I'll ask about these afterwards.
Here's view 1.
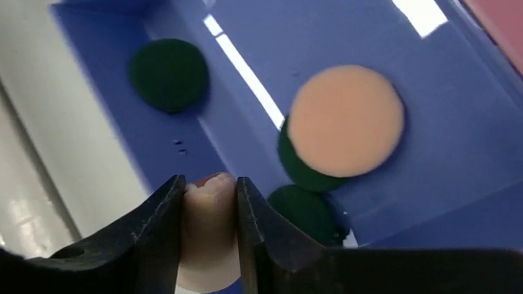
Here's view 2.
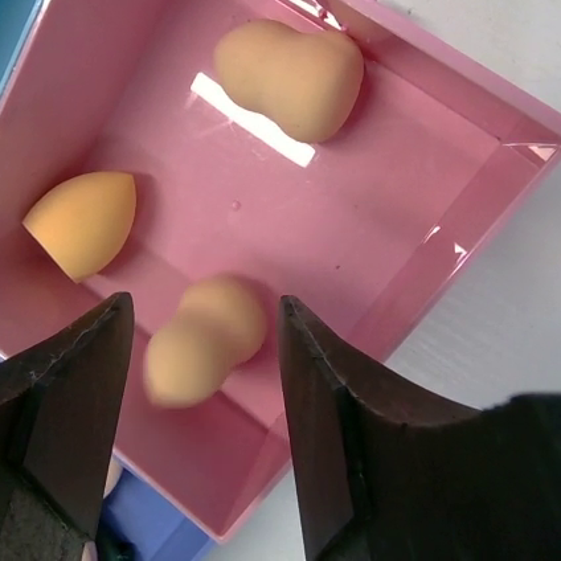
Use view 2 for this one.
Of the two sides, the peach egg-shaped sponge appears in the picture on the left.
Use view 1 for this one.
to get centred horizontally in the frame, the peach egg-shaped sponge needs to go left.
